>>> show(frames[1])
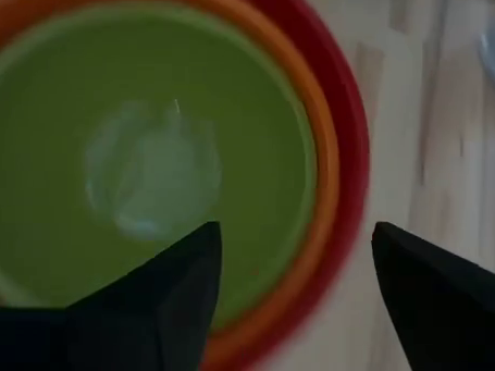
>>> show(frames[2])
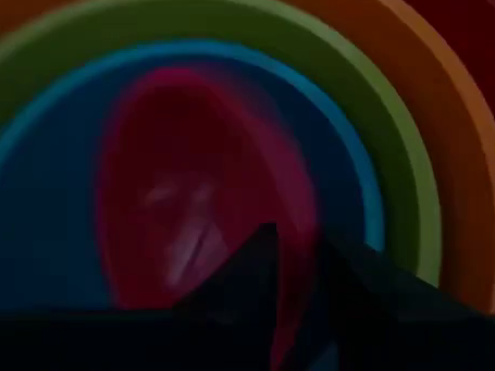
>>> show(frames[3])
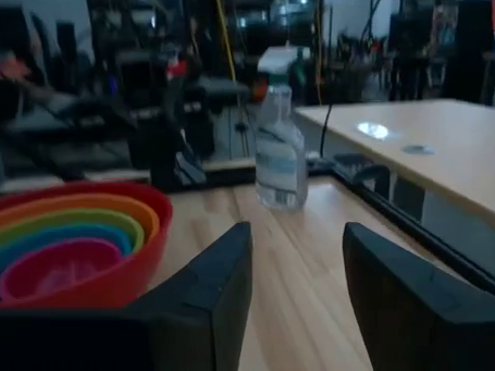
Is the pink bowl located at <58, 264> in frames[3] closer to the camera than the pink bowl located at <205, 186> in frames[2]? No.
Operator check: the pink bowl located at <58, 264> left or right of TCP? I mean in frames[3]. left
